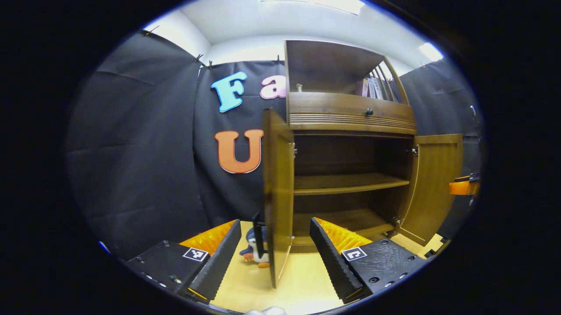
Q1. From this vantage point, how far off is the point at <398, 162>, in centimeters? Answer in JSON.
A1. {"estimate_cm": 48.8}

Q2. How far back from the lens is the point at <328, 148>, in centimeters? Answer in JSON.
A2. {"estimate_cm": 74.8}

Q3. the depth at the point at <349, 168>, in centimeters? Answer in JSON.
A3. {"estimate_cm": 74.1}

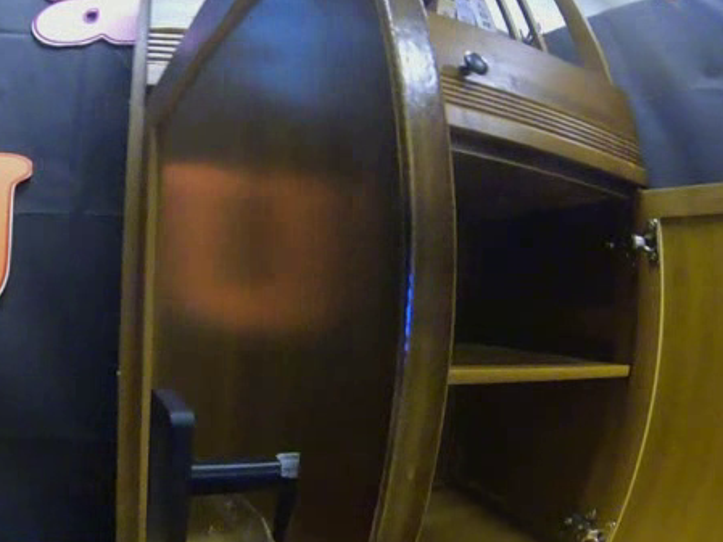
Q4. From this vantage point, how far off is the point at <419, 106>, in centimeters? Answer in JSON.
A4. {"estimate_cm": 12.4}

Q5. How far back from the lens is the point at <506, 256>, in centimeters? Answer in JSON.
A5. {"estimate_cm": 76.4}

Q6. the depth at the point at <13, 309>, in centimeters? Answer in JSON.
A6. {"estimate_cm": 57.9}

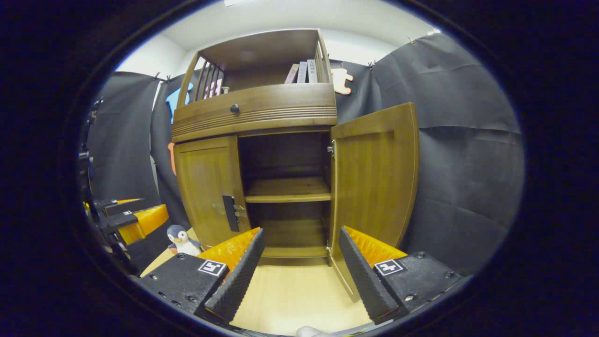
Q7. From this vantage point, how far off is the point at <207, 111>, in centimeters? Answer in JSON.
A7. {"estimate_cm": 11.7}

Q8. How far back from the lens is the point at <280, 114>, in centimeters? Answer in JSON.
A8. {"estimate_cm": 12.1}

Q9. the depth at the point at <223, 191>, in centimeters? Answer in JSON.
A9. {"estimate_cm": 13.7}

